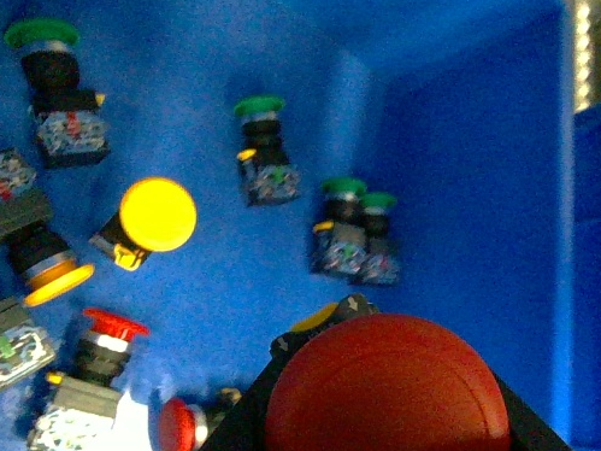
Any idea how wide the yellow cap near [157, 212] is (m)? ~0.035 m
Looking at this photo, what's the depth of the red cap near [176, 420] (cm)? ~26.5 cm
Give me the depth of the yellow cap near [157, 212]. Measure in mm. ~228 mm
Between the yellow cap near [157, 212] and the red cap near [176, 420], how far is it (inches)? ~4.6 in
